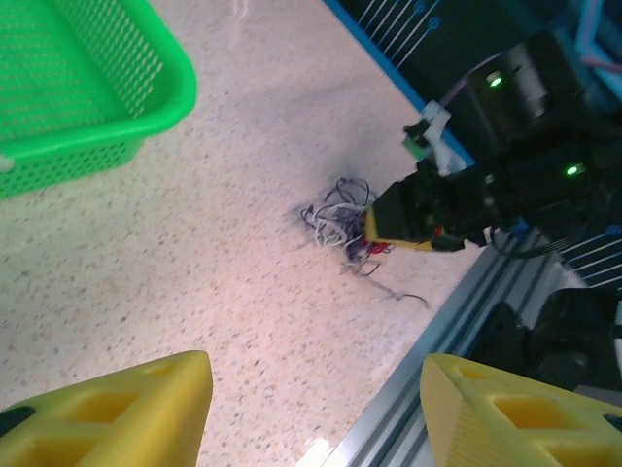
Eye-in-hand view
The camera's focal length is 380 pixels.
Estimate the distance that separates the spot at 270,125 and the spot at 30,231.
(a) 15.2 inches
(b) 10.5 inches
b

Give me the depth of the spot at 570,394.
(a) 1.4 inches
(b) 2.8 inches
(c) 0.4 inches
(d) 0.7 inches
b

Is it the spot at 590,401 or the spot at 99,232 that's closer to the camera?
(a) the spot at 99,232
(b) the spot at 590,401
b

